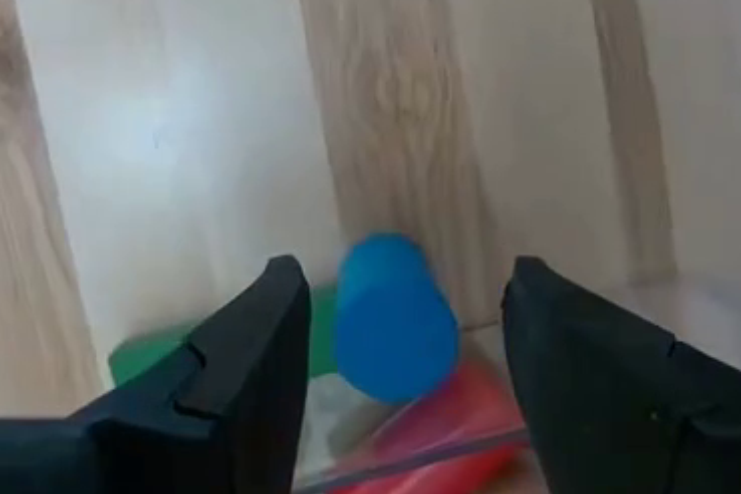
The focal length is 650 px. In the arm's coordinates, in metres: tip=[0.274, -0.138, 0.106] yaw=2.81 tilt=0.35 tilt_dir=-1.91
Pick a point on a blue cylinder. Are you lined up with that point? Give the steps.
Blue cylinder: pixel (394, 312)
Spot straight below the gripper: (382, 252)
Error right in the image: about 0.002 m
Error up in the image: about -0.011 m
Image right, in the arm's axes = (cos(yaw), sin(yaw)) = (cos(2.81), sin(2.81)) = (-0.946, 0.326)
Image up, in the arm's axes = (-sin(yaw), cos(yaw)) = (-0.326, -0.946)
Move = error right * image right + error up * image up = 0.002 * (-0.946, 0.326) + (-0.011) * (-0.326, -0.946) = (0.002, 0.011) m
Goal = tip + move = (0.274, -0.138) + (0.002, 0.011) = (0.276, -0.127) m
Distance to move = sqrt(0.002^2 + 0.011^2) = 0.011 m
Lined up (within 0.02 m)? 0.011 < 0.02, so yes
